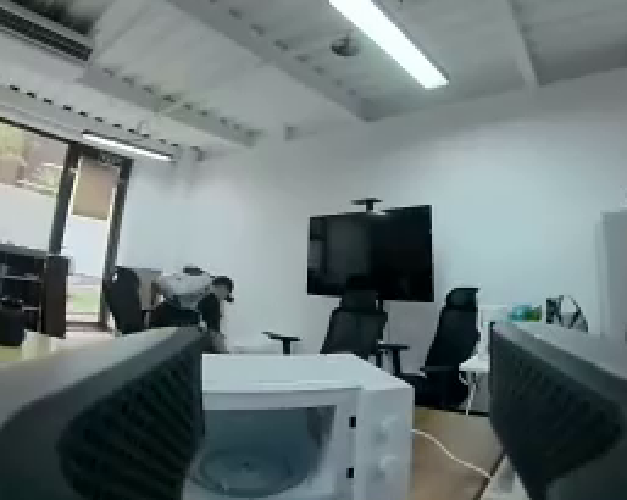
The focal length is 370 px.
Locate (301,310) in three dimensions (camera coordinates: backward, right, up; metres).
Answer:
(-3.855, -0.127, -0.631)

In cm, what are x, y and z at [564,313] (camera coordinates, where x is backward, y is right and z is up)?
(-214.0, 162.2, -49.4)

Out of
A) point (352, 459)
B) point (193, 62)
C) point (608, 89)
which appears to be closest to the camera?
point (352, 459)

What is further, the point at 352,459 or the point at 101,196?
the point at 101,196

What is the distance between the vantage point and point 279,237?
4185mm

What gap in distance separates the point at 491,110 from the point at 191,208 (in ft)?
14.16

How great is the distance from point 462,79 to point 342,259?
75.46 inches

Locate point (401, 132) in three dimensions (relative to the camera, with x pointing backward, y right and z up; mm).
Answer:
(-3360, 858, 1128)

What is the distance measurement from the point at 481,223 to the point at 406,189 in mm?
784

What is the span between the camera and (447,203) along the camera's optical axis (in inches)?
117.74

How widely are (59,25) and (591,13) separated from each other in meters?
3.94

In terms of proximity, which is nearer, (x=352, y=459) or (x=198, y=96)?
(x=352, y=459)

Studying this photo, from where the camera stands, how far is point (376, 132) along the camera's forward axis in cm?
354.4

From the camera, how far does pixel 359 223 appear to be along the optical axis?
3.01 m

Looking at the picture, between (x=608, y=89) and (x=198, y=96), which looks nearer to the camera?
(x=608, y=89)

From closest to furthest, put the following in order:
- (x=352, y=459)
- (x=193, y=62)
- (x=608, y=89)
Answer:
1. (x=352, y=459)
2. (x=608, y=89)
3. (x=193, y=62)

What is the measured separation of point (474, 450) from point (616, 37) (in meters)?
3.03

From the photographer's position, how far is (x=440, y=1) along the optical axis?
6.231 feet

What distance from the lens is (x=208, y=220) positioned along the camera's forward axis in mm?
5069

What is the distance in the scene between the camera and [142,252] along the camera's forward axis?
4.83m

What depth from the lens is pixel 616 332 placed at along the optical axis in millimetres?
1648

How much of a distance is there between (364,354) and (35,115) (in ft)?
14.59

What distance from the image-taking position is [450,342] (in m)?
2.52
